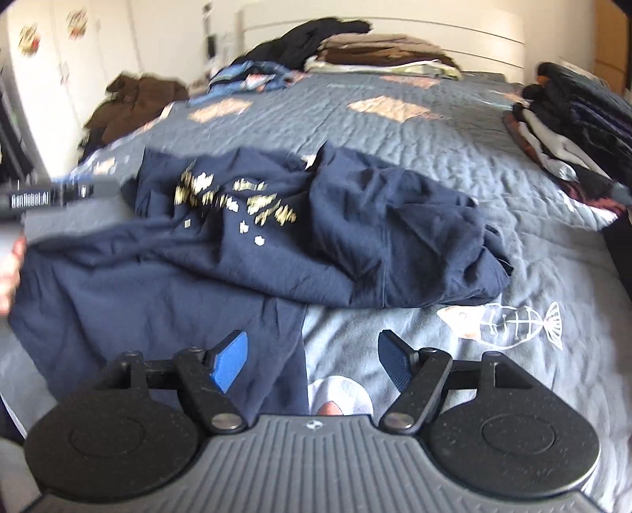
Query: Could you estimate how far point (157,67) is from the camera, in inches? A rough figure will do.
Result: 72 inches
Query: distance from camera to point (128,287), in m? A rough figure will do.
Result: 0.28 meters
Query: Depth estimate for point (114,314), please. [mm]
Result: 249 millimeters
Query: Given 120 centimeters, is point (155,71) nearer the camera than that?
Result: no
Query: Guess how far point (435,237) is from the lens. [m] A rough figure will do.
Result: 0.23 meters
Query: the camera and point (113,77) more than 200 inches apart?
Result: no
